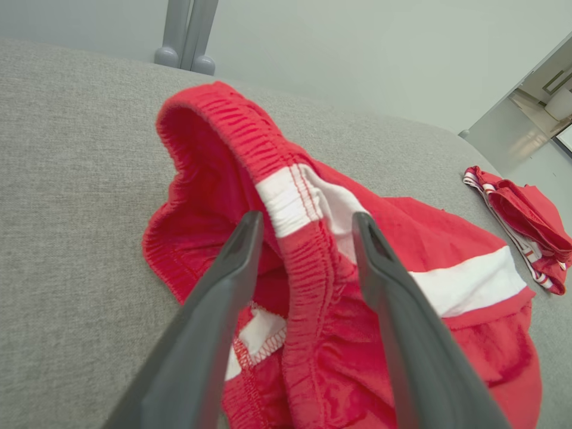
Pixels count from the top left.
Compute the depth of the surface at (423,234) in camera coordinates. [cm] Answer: 17.5 cm
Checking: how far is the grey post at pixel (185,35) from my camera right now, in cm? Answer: 50.9 cm
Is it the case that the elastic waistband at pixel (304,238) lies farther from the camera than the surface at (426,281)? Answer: No
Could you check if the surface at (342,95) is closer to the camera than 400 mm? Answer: No
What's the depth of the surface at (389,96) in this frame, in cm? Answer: 77.6 cm
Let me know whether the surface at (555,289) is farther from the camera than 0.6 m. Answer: No
